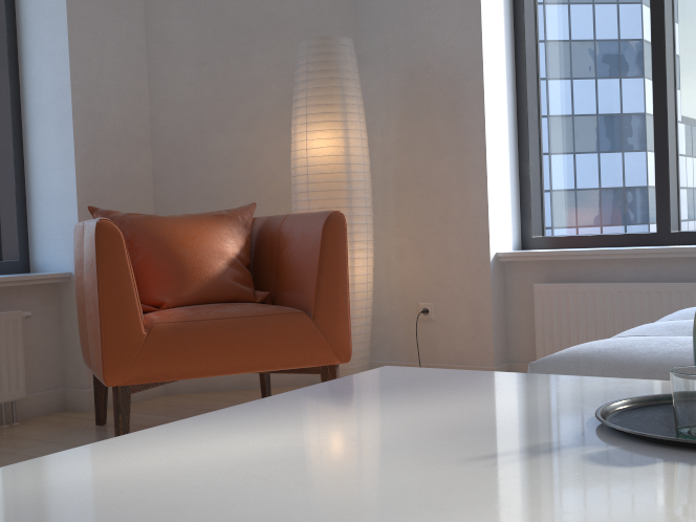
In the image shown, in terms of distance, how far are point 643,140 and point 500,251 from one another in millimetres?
794

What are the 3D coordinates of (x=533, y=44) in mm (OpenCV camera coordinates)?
(867, -1016, 4415)

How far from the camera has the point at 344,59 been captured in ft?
13.0

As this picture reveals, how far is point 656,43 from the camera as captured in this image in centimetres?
402

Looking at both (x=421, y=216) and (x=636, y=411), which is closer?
(x=636, y=411)

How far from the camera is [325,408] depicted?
1.40 m

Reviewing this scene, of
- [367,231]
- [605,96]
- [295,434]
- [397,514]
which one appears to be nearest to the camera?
[397,514]

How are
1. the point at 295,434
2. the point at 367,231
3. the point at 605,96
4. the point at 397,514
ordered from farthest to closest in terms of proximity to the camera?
1. the point at 605,96
2. the point at 367,231
3. the point at 295,434
4. the point at 397,514

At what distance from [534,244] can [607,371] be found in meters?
2.42

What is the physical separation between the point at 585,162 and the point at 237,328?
80.4 inches

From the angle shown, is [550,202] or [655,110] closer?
[655,110]

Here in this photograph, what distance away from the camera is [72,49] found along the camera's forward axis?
3906 mm

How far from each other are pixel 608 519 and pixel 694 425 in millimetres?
301

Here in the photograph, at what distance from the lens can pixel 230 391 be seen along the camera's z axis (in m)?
4.32

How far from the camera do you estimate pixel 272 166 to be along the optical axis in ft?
14.4

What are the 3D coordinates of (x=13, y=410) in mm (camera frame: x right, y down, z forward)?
(-1357, 605, 3712)

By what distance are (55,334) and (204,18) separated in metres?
1.60

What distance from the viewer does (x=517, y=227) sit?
4.36 metres

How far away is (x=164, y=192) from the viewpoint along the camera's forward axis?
4287 mm

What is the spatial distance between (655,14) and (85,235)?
2555mm

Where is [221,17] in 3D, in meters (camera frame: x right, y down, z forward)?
(-0.59, -1.13, 4.32)

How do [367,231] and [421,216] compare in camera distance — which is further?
[421,216]

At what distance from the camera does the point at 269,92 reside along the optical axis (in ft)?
14.4
